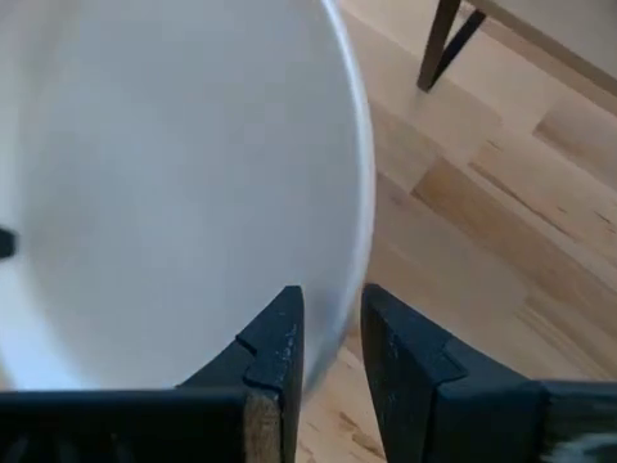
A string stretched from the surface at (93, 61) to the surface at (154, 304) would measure 0.104 m.
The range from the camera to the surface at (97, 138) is 0.172 m.
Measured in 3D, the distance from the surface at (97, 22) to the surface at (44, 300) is 0.122 m.
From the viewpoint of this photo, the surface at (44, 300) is 0.183 m away.
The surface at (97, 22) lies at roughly 0.165 m from the camera.
